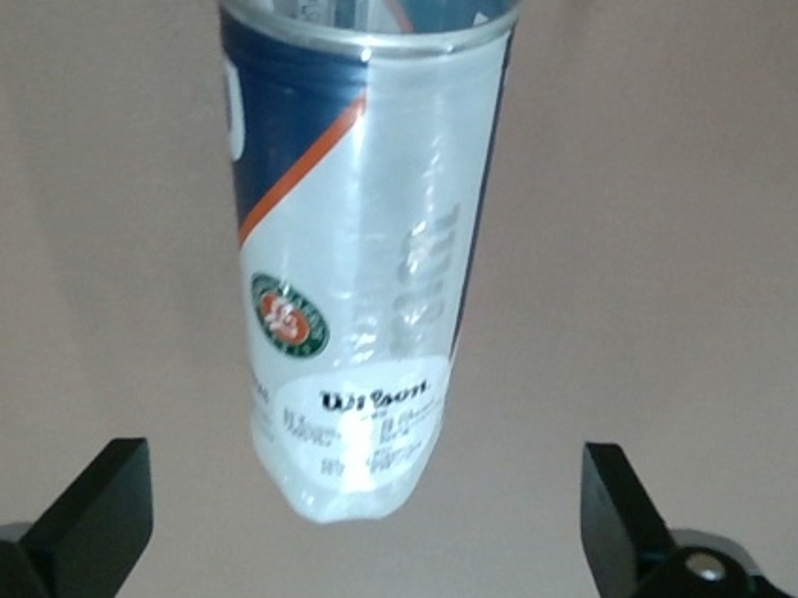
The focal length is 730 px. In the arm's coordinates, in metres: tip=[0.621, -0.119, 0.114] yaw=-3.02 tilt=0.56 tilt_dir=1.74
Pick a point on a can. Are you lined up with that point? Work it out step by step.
Can: pixel (374, 270)
Going straight down, the gripper lands at: (367, 321)
Error right in the picture ≈ 0.002 m
Error up in the picture ≈ 0.018 m
Picture right, in the arm's axes = (cos(yaw), sin(yaw)) = (cos(-3.02), sin(-3.02)) = (-0.993, -0.121)
Picture up, in the arm's axes = (-sin(yaw), cos(yaw)) = (0.121, -0.993)
Move = error right * picture right + error up * picture up = 0.002 * (-0.993, -0.121) + 0.018 * (0.121, -0.993) = (0.000, -0.018) m
Target = tip + move = (0.621, -0.119) + (0.000, -0.018) = (0.621, -0.137) m
Length of the move = sqrt(0.000^2 + (-0.018)^2) = 0.018 m
Lined up (within 0.02 m)? 0.018 < 0.02, so yes
